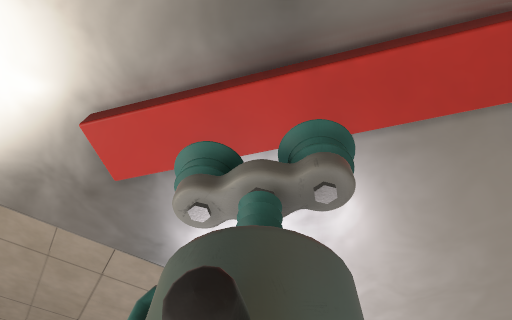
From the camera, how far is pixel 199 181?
114mm

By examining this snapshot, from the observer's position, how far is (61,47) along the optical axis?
191mm

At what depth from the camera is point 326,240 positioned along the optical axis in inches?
11.07

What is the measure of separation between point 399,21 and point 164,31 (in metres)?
0.139

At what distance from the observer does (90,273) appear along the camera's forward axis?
174.4cm

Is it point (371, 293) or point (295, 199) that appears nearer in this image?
point (295, 199)

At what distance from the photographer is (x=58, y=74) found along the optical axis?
201 millimetres

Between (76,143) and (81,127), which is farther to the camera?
(76,143)

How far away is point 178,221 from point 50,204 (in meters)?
0.113

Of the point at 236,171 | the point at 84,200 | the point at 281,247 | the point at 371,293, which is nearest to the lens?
the point at 281,247

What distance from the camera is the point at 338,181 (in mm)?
107

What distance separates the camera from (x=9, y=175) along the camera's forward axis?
25.1cm

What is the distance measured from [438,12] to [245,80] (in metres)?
0.117

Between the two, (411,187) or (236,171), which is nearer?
(236,171)

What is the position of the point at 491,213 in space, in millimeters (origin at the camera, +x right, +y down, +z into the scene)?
(199, 45, 255)

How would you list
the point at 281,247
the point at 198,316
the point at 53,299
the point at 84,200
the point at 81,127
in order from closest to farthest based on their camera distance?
the point at 198,316
the point at 281,247
the point at 81,127
the point at 84,200
the point at 53,299

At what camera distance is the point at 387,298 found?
0.329 m

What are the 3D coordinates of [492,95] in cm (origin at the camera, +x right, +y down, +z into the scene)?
(14.1, -3.8, 18.0)

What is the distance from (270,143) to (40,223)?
1.748m

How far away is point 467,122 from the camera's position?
0.209m

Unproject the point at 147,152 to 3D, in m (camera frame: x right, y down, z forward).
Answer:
(-0.076, -0.005, 0.211)

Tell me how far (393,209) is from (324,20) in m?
0.166

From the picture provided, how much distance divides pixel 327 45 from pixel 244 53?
51 millimetres
